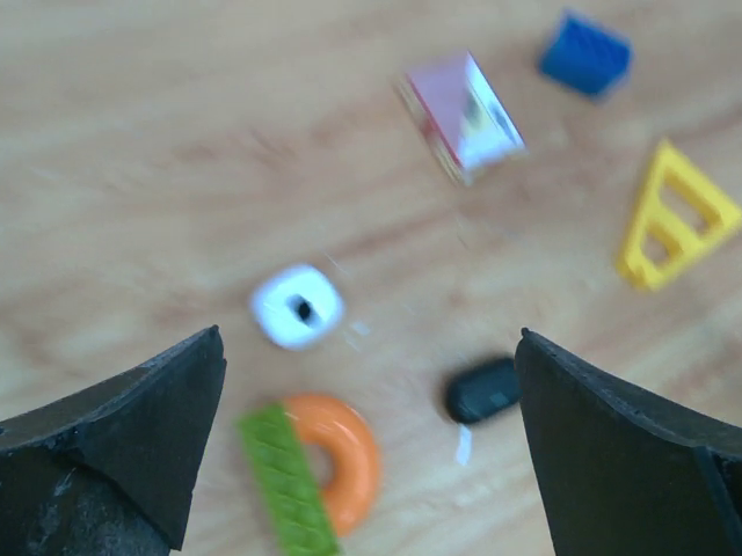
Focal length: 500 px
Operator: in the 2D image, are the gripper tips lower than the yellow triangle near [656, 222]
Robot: yes
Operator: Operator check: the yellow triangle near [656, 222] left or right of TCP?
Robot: right
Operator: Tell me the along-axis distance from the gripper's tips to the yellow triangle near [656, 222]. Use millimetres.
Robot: roughly 218 millimetres
